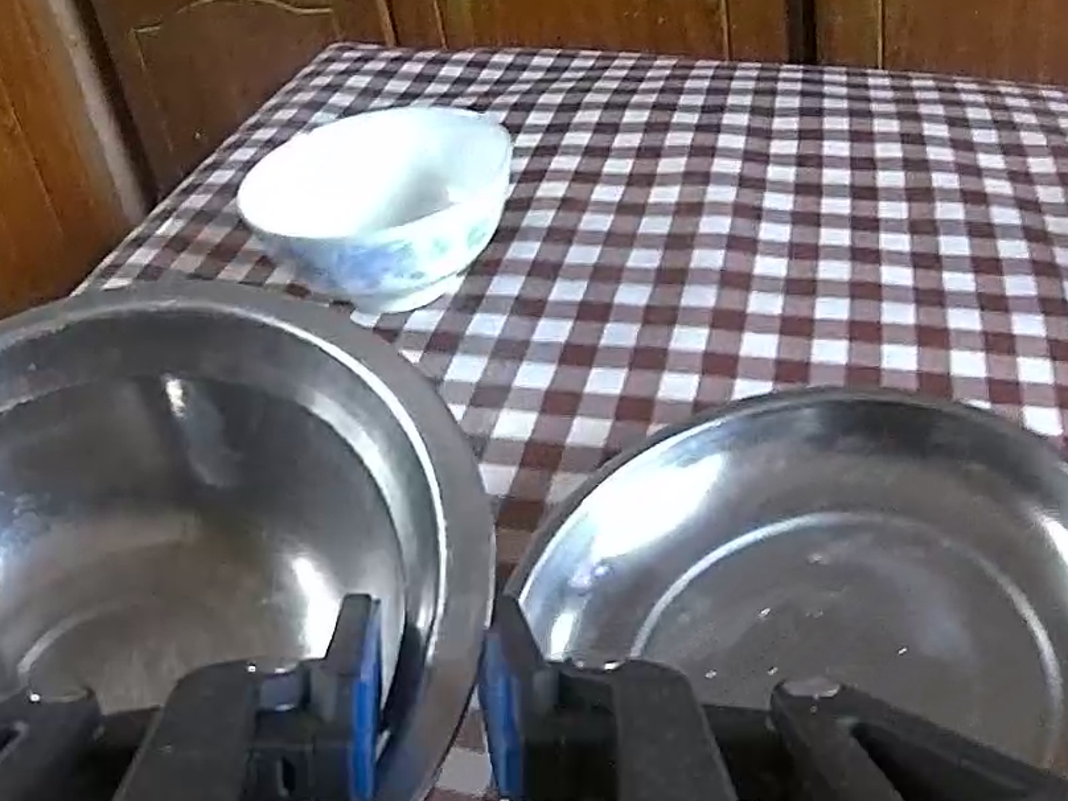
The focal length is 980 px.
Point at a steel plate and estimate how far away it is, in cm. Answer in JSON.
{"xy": [916, 551], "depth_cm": 29.6}
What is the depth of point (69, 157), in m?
1.100
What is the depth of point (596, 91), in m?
0.620
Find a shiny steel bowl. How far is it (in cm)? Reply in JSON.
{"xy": [138, 485], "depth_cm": 19.8}
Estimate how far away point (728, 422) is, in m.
0.328
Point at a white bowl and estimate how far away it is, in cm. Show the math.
Location: (431, 175)
Opposite edges: (239, 209), (501, 209)
Size in the image = 501 - 239 = 262 px
Real size ≈ 12.2 cm
Distance from the camera = focal length × real size / size in the image = 980 × 12.2 / 262 = 45.6 cm
